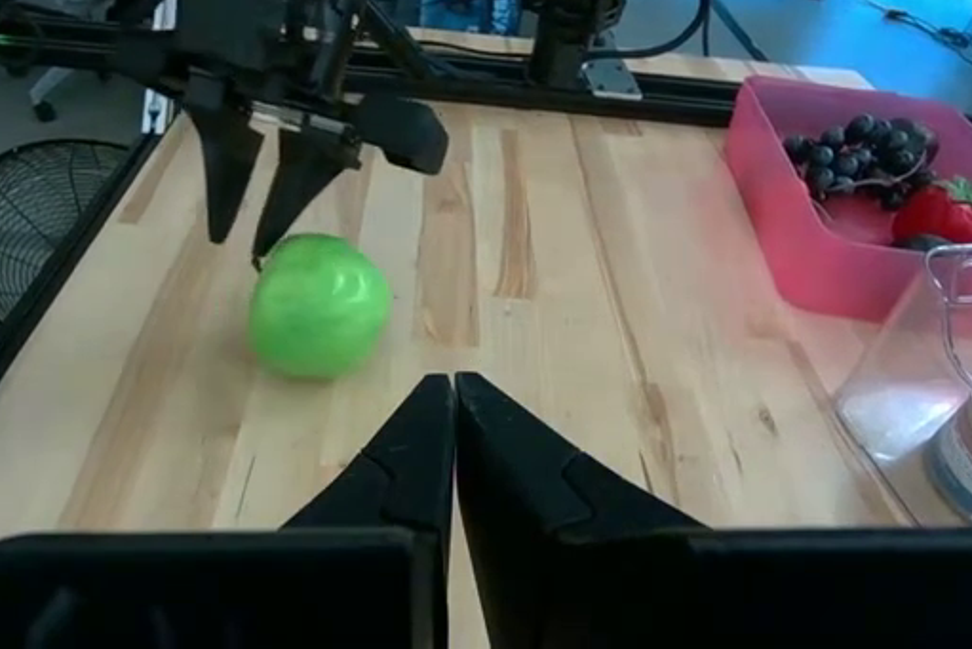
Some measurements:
required jaw opening for the green apple at pixel column 322, row 294 (inches) = 2.8
the green apple at pixel column 322, row 294 camera range (inches) = 12.7
